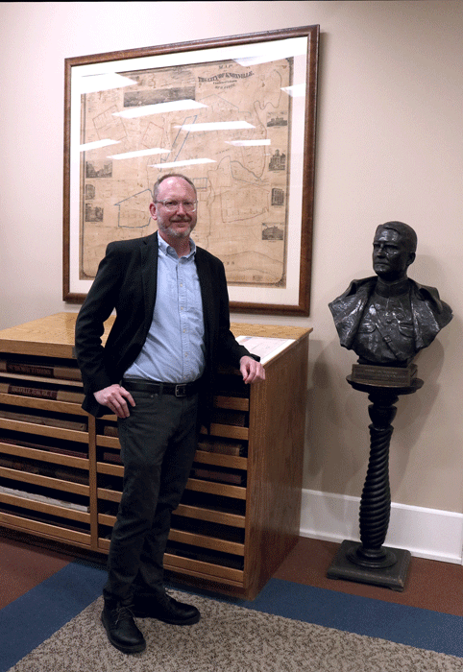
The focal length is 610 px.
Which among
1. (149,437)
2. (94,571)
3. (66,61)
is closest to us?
(149,437)

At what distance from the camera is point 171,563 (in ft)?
8.39

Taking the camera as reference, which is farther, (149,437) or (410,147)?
(410,147)

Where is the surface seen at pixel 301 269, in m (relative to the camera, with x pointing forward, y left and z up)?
(2.97, -0.34, 0.32)

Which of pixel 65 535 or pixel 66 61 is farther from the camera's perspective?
pixel 66 61

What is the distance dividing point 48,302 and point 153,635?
2022mm

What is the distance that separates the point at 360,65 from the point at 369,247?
0.83 meters

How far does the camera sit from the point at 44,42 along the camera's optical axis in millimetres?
3426

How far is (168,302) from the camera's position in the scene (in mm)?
2211

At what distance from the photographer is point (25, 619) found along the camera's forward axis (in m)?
2.31

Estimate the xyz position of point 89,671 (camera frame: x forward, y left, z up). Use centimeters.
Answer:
(204, 47, -112)

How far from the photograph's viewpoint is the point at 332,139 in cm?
288

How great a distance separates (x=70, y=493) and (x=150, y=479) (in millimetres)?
793

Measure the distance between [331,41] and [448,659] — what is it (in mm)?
2607

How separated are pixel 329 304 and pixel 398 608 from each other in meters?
1.28

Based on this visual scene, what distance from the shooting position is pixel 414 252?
2564 mm

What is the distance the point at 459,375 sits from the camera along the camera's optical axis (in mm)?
2807

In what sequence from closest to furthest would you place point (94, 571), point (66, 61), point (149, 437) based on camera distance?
point (149, 437)
point (94, 571)
point (66, 61)

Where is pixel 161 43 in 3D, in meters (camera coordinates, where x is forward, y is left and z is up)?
(3.16, 0.36, 1.51)

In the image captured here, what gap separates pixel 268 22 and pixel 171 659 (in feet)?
9.12

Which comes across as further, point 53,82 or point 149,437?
point 53,82

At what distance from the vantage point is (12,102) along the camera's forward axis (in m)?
3.56

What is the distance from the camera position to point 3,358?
2861mm
